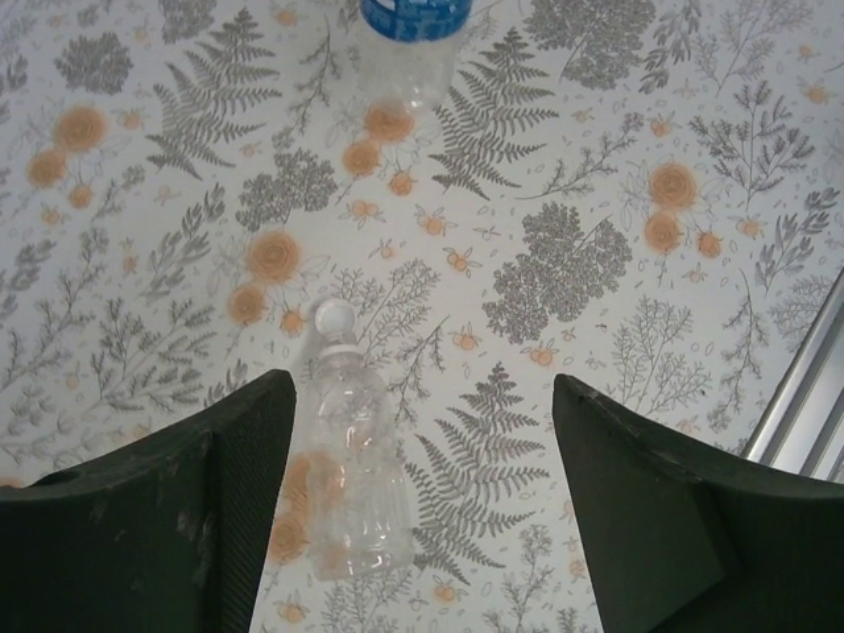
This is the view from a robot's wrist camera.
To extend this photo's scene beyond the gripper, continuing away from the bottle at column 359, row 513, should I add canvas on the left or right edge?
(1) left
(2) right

2

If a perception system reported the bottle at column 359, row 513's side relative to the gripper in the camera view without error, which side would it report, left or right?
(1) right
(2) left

2

